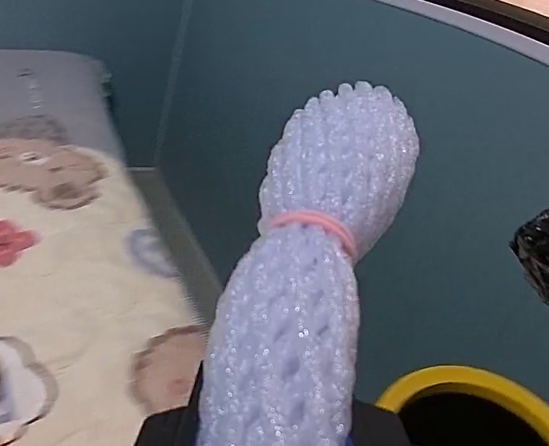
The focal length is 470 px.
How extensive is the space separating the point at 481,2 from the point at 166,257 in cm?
70.8

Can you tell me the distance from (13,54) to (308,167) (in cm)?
151.8

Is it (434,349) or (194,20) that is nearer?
(434,349)

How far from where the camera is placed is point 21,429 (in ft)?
0.99

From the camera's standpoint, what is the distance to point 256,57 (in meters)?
1.14

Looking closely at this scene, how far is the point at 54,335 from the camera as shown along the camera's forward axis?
15.24 inches

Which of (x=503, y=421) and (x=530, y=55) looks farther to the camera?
(x=530, y=55)

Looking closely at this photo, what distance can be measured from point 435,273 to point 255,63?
73.2 centimetres

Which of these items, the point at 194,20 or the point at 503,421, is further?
the point at 194,20

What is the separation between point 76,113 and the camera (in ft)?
3.11

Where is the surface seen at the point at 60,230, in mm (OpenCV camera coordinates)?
(-251, 6, 513)

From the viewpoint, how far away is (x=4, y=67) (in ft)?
3.75

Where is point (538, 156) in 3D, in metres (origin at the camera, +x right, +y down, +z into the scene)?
(0.324, -0.086, 0.512)

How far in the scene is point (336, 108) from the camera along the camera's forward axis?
0.476 feet

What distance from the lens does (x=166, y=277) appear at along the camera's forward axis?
0.51 meters

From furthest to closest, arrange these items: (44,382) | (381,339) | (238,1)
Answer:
(238,1) → (381,339) → (44,382)

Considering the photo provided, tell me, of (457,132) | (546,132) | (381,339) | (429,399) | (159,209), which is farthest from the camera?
(159,209)

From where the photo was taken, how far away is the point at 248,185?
1.19 m

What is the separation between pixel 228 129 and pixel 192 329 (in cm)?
90.8

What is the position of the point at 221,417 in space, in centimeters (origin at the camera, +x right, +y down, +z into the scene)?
(-0.9, 3.5, 7.9)

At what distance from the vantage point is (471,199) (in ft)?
2.00

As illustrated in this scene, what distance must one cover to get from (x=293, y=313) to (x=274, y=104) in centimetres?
102.5

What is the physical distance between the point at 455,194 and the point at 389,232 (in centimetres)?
14.8
